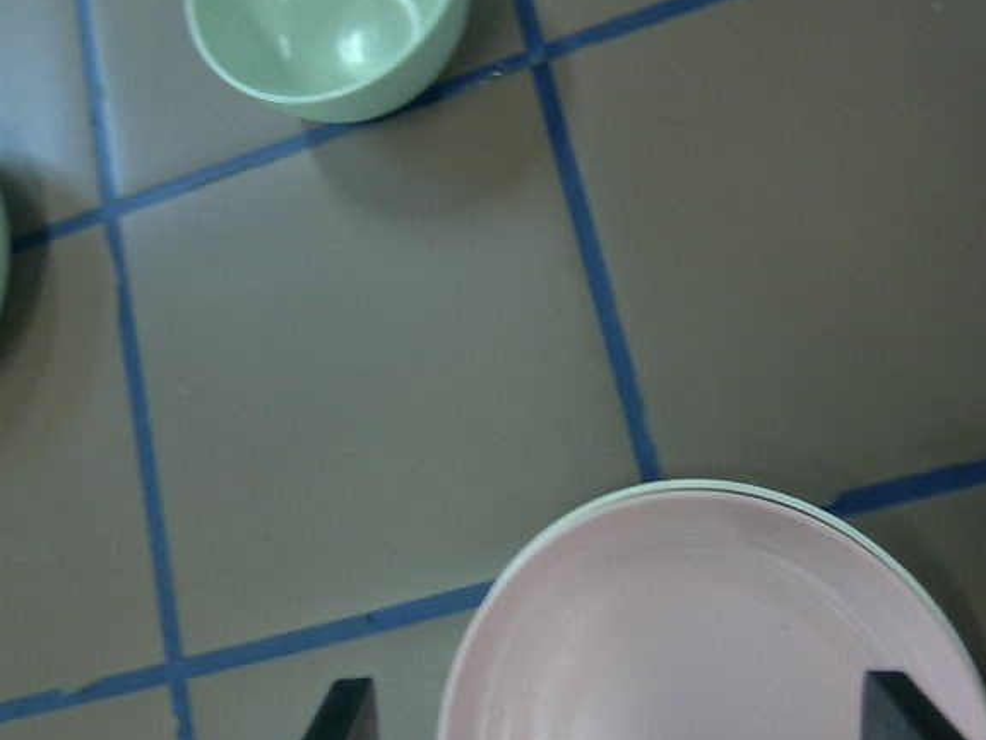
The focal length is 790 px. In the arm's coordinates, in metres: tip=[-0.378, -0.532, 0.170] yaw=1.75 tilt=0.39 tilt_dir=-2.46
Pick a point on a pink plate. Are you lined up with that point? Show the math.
Pink plate: at (668, 656)
Spot straight below the gripper: (670, 639)
Gap right in the picture: about 0.000 m
Gap up in the picture: about -0.007 m
Picture right, in the arm's axes = (cos(yaw), sin(yaw)) = (cos(1.75), sin(1.75)) = (-0.178, 0.984)
Picture up, in the arm's axes = (-sin(yaw), cos(yaw)) = (-0.984, -0.178)
Move = gap right * picture right + gap up * picture up = 0.000 * (-0.178, 0.984) + (-0.007) * (-0.984, -0.178) = (0.007, 0.001) m
Goal = tip + move = (-0.378, -0.532) + (0.007, 0.001) = (-0.371, -0.531) m
Distance to move = sqrt(0.007^2 + 0.001^2) = 0.007 m
Lined up (within 0.02 m)? 0.007 < 0.02, so yes
